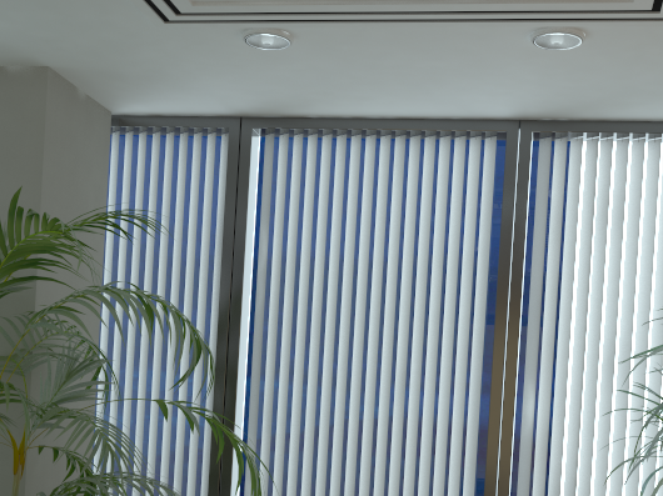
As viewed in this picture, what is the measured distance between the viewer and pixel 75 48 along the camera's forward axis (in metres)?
5.31

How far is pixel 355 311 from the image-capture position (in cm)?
612

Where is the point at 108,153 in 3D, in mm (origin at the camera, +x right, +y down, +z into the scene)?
(-1239, -514, 6324)

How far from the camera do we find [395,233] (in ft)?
20.1

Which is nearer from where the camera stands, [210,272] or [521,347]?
[521,347]

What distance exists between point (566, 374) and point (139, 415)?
2.40 metres

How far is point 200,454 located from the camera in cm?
618

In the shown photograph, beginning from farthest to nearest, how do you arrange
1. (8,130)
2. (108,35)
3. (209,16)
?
(8,130), (108,35), (209,16)

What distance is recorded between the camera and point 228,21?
15.8 ft

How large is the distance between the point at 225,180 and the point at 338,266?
0.81 metres

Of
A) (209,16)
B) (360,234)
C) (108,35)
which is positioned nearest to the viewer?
(209,16)

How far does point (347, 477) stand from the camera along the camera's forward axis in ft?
19.6

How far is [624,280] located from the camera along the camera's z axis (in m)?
5.86

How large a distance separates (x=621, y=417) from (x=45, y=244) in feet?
10.1

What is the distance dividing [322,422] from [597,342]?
5.07 ft

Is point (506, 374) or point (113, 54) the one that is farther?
point (506, 374)

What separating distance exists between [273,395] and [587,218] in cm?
194

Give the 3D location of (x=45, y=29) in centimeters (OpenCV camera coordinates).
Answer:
(-125, -94, 508)

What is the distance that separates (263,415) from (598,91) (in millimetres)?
2444

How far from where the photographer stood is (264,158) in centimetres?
636

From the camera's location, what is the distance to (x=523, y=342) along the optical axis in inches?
234

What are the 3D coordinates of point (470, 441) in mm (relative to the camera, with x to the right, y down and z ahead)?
(753, 1036, 5862)

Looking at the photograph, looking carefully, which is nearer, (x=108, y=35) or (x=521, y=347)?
(x=108, y=35)
